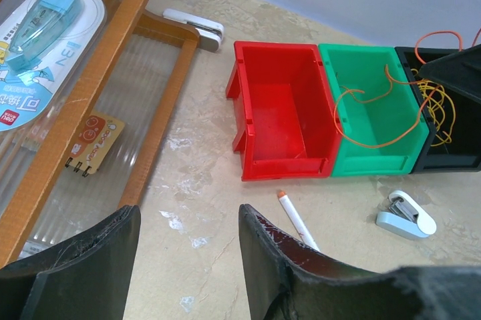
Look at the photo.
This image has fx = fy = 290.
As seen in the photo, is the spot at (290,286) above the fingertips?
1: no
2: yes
1
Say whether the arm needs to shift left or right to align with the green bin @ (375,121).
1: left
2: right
2
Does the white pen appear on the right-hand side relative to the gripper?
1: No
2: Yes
2
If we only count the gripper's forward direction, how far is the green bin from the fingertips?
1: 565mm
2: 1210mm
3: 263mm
3
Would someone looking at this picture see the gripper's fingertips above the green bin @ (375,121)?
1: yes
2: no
2
